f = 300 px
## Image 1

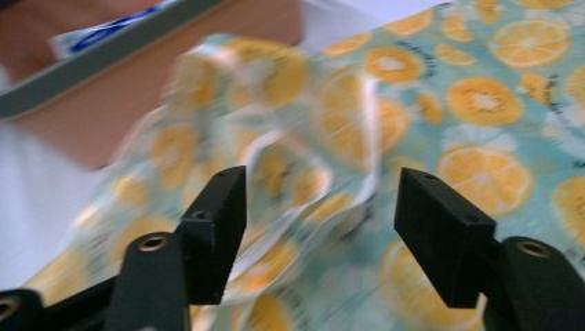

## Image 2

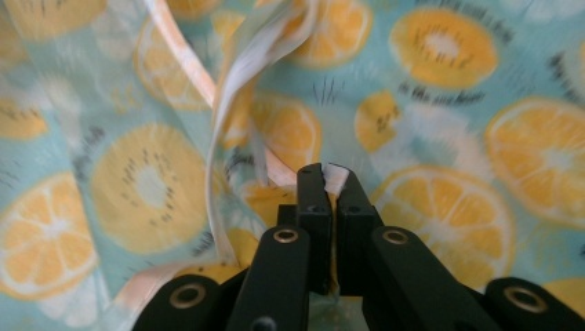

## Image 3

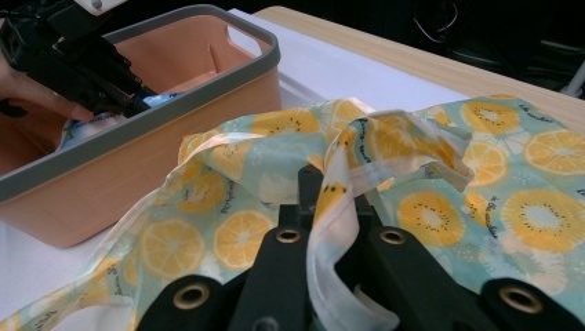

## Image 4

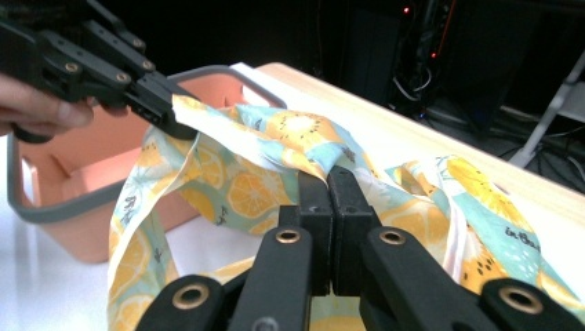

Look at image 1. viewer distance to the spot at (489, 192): 160 mm
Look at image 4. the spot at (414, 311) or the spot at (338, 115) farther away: the spot at (338, 115)
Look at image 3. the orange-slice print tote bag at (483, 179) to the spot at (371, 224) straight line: 199 mm
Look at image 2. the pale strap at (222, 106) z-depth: 109 mm
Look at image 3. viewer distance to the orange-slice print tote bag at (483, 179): 235 mm
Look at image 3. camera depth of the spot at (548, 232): 196 mm
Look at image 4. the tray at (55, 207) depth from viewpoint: 235 mm
